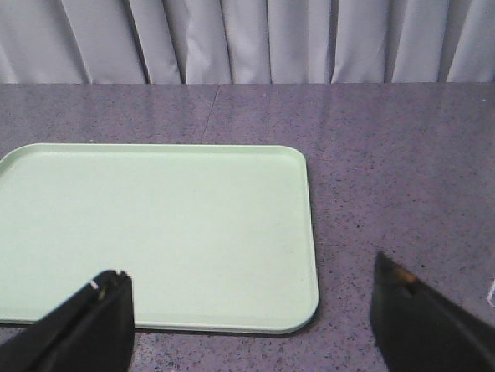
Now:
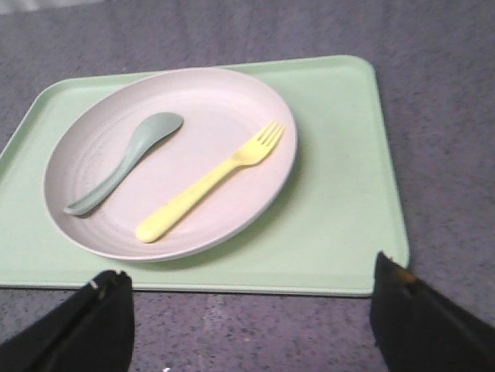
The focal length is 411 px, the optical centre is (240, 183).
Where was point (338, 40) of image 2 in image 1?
[279, 135]
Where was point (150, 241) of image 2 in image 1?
hidden
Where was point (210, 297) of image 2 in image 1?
[143, 335]
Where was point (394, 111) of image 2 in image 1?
[319, 192]
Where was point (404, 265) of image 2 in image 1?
[314, 309]
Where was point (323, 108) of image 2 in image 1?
[262, 184]
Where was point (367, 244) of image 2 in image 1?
[287, 293]
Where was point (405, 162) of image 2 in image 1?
[325, 231]
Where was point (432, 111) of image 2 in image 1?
[349, 194]
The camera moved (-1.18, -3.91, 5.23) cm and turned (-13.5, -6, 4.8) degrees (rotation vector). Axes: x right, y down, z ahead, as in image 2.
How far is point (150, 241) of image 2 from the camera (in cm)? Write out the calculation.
In image 1: hidden, so can't triangulate
Estimated depth ≈ 33.3 cm
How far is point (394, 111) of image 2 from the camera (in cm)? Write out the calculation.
In image 1: (319, 192)
Lens distortion: small
Corrected for the turn = (319, 192) rotated by (13.5, 6, -4.8) degrees = (364, 84)
Disparity in x = 364 - 394 = -30 px
Pixels from centre = 364 - 240 = 124 px
Depth = (focal length × move right - pixels from centre × move ahead) / disparity = (411 × (-1.18) - 124 × 5.23) / (-30) = (-484.98 - 648.52) / (-30) = -1133.5 / (-30) = 37.8 cm
